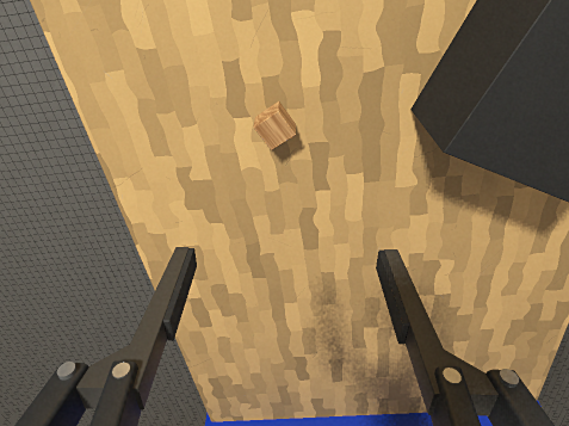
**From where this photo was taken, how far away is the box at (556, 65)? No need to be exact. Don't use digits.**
twenty-five centimetres

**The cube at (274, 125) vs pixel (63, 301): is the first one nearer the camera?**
yep

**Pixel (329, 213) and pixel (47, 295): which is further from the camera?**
pixel (47, 295)

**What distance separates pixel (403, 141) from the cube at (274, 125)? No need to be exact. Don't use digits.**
fourteen centimetres

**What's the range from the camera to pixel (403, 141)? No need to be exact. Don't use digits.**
thirty-nine centimetres

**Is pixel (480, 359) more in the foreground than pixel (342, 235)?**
nope

